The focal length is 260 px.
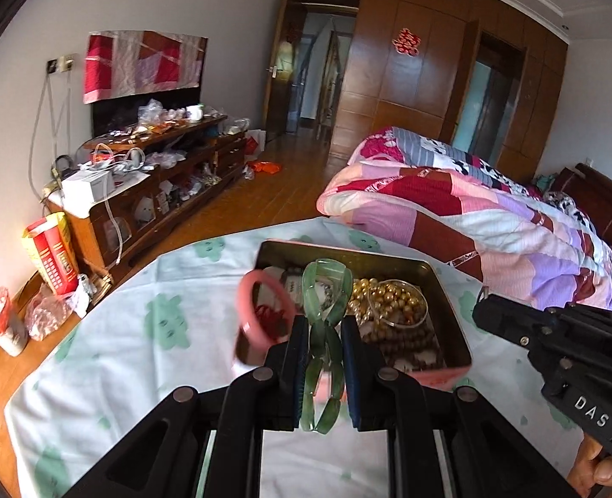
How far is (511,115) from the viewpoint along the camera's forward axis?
201.5cm

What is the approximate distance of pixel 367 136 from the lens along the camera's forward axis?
112.25 inches

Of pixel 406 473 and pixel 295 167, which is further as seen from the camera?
pixel 295 167

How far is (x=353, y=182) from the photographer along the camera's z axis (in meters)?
0.92

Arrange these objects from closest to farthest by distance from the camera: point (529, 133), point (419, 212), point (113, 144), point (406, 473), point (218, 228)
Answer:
point (406, 473) < point (419, 212) < point (113, 144) < point (218, 228) < point (529, 133)

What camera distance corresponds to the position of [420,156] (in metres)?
1.14

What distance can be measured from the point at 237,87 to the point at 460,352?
267.1cm

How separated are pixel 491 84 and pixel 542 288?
11.941ft

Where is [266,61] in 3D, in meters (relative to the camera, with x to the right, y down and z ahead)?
(-0.489, -2.154, 2.423)

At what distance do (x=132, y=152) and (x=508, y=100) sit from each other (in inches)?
142.21

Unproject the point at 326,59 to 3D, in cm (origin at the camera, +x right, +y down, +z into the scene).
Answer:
(26.8, -291.0, 324.4)

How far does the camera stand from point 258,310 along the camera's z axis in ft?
0.81

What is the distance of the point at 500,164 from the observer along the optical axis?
2394 mm

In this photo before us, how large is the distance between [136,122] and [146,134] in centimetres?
22.2

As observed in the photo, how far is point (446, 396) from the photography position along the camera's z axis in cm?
6.6

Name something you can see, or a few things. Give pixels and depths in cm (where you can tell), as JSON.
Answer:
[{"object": "bench", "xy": [120, 358], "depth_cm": 17.6}, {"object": "green bracelet", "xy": [323, 337]}]

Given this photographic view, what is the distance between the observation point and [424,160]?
113.4 cm

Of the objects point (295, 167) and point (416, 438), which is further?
point (295, 167)
